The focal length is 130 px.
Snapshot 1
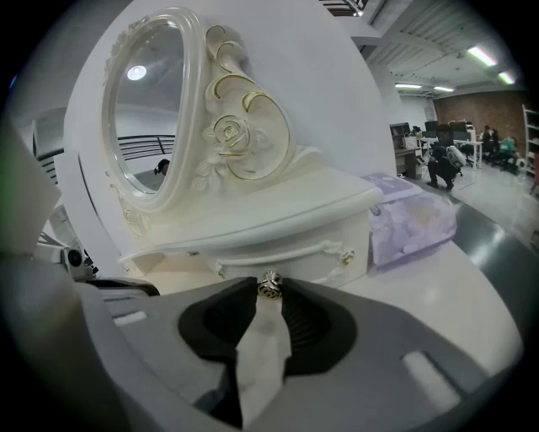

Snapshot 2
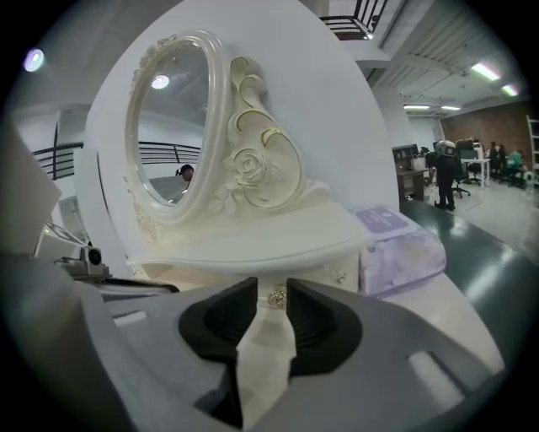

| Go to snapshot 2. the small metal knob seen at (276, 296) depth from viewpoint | 13.2 centimetres |
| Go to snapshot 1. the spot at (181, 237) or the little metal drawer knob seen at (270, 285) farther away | the spot at (181, 237) |
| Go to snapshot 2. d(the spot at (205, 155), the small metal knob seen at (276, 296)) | 26.6 centimetres |
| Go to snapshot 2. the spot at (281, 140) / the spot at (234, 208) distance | 15.8 centimetres |
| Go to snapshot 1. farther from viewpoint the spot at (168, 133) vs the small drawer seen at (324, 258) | the spot at (168, 133) |
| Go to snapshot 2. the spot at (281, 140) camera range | 18.8 centimetres |
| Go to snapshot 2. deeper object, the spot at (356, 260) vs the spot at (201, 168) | the spot at (201, 168) |
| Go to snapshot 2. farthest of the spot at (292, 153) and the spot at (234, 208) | the spot at (234, 208) |
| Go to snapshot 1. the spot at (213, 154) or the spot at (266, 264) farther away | the spot at (213, 154) |
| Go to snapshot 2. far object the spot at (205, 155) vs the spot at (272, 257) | the spot at (205, 155) |
